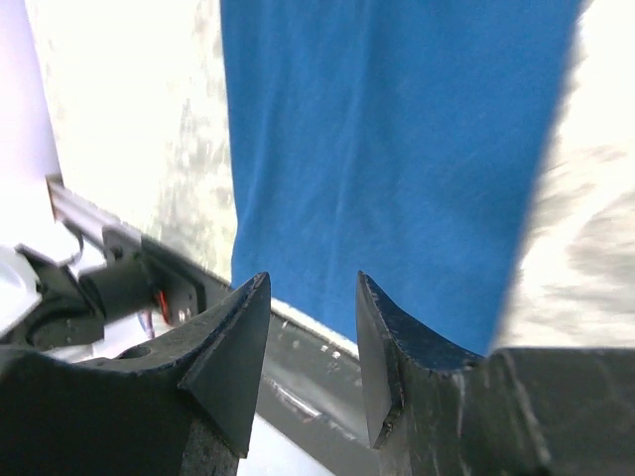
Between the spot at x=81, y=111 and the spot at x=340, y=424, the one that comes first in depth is the spot at x=340, y=424.
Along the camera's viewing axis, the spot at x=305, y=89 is 9.0 inches out.
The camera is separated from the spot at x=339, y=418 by 11.5 inches.
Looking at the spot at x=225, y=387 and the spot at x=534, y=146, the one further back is the spot at x=534, y=146.
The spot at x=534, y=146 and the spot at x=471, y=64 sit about 1.7 inches from each other.
